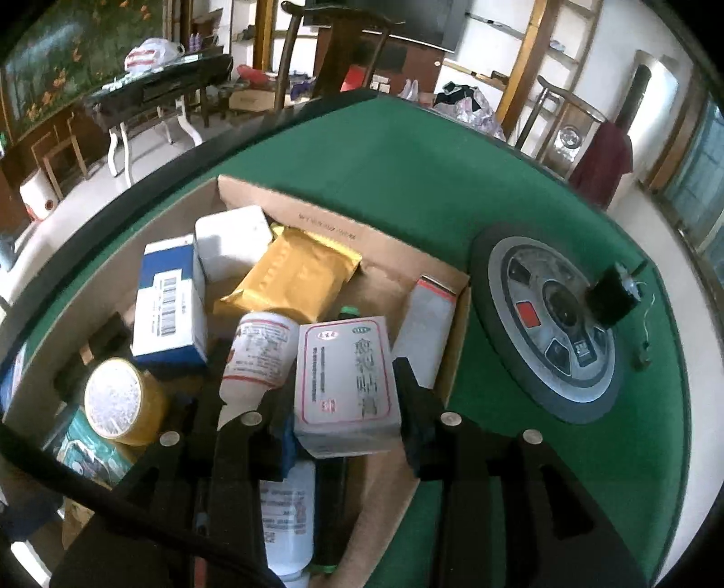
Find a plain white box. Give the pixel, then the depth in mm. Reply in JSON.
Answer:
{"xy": [233, 239], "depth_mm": 164}

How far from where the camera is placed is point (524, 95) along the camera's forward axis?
116.4cm

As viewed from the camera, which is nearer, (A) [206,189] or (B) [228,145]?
(A) [206,189]

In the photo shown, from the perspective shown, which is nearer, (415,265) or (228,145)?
(415,265)

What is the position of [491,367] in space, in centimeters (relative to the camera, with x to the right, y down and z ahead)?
(9.9, 4.7, 16.9)

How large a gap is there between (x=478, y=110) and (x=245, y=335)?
1722 mm

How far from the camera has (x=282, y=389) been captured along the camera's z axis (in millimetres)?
91

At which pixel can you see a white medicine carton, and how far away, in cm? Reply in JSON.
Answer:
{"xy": [345, 385], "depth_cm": 8.9}

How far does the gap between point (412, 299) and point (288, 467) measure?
4.35 inches

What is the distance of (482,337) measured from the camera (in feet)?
0.596

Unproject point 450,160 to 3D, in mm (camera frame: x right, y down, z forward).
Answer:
(145, -193, 338)

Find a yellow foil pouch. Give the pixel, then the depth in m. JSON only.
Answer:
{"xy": [294, 271], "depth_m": 0.151}

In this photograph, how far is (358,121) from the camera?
369mm

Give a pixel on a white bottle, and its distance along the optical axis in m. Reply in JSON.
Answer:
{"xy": [257, 357], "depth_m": 0.115}

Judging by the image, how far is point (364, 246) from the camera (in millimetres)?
178

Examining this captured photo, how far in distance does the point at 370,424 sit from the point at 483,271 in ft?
0.612

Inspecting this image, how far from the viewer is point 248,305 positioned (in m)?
0.138

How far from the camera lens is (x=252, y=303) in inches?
5.43

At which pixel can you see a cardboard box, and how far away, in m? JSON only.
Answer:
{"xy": [457, 326], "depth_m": 0.144}

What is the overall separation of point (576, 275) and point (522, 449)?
0.297m

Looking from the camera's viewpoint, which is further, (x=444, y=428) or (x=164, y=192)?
(x=164, y=192)

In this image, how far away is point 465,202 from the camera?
0.278 meters

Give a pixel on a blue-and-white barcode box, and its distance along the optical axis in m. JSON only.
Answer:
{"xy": [169, 303], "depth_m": 0.119}
